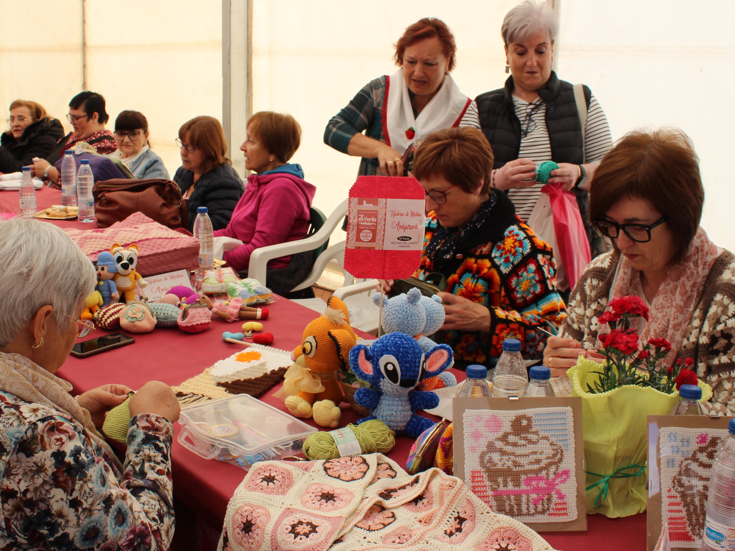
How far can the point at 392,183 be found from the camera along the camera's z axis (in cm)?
191

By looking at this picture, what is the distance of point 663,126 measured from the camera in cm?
360

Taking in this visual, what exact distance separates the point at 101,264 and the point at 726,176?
3103 mm

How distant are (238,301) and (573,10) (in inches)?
109

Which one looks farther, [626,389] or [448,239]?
[448,239]

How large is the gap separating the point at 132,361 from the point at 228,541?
0.98 metres

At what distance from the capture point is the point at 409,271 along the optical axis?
1.98 m

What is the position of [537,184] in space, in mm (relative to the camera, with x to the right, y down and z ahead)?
(784, -423, 3174)

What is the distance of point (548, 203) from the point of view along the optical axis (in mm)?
3136

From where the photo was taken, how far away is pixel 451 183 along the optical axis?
243 centimetres

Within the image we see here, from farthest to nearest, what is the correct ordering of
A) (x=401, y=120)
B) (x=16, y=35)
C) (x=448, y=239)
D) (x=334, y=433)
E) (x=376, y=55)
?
1. (x=16, y=35)
2. (x=376, y=55)
3. (x=401, y=120)
4. (x=448, y=239)
5. (x=334, y=433)

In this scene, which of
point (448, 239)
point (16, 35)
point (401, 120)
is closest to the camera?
point (448, 239)

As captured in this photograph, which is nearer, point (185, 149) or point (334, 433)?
point (334, 433)

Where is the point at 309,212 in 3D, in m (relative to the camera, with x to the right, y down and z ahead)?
(-0.35, -0.38, 4.04)

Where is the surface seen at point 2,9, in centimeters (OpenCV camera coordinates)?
(-612, -446, 1099)

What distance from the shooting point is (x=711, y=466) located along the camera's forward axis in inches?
49.4

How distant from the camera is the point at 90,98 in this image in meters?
5.42

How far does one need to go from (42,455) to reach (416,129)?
278 cm

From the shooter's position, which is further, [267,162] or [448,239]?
[267,162]

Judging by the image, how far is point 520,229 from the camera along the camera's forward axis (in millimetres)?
2495

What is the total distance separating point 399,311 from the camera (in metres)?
1.73

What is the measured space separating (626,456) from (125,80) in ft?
26.8

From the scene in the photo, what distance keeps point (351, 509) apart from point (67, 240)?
2.51 feet
